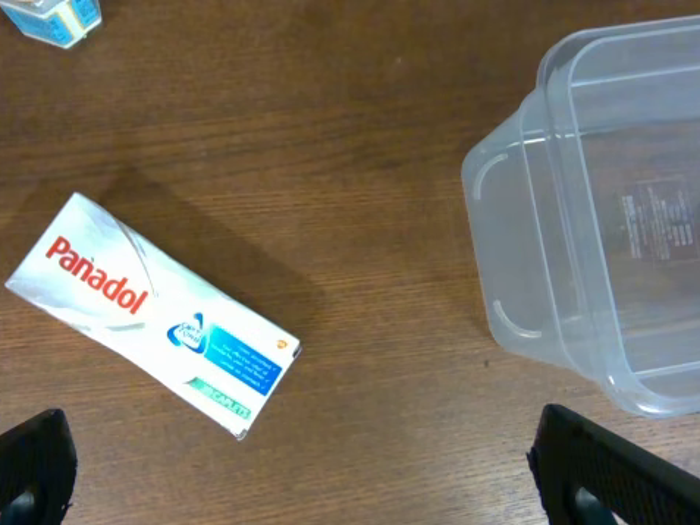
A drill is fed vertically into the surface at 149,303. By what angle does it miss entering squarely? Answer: 1°
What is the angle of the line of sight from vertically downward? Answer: 12°
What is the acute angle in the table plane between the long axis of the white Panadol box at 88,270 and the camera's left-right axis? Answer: 33°
